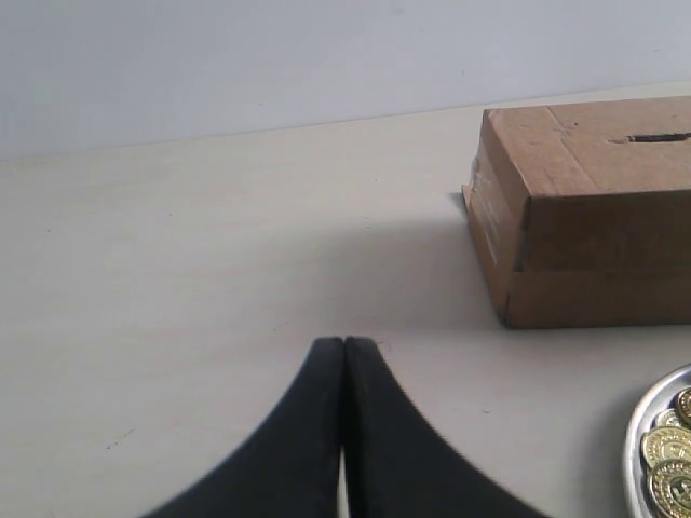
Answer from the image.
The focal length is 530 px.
[request] Which lies at the greater depth: the box at column 599, row 243 or the spot at pixel column 666, row 437?
[reply] The box at column 599, row 243 is farther.
